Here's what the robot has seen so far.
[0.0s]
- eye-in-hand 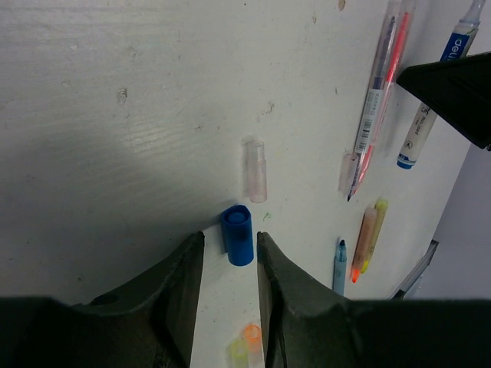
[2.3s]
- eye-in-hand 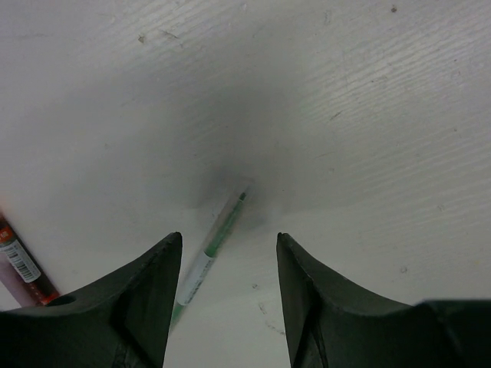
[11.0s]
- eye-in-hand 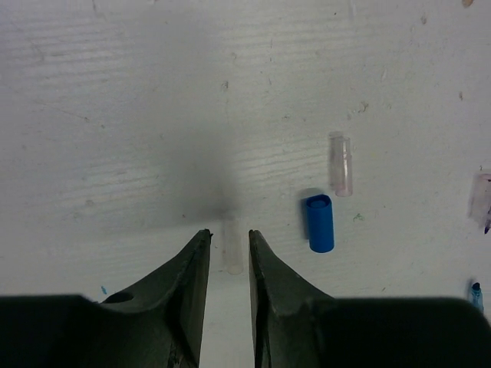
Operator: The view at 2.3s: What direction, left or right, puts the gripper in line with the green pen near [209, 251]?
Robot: Left
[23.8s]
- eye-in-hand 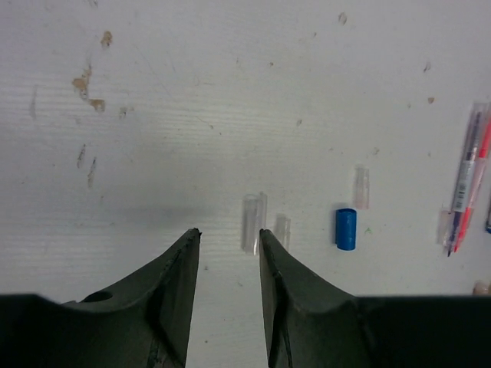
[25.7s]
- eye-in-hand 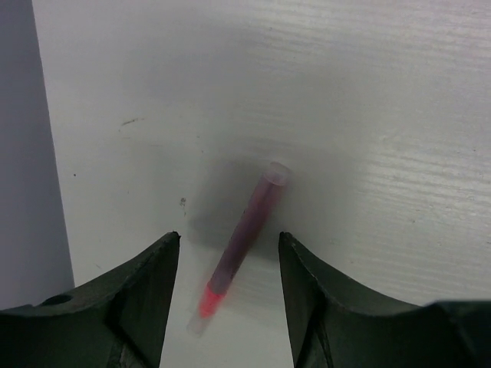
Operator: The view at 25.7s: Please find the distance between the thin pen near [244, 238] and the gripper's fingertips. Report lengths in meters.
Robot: 0.007 metres
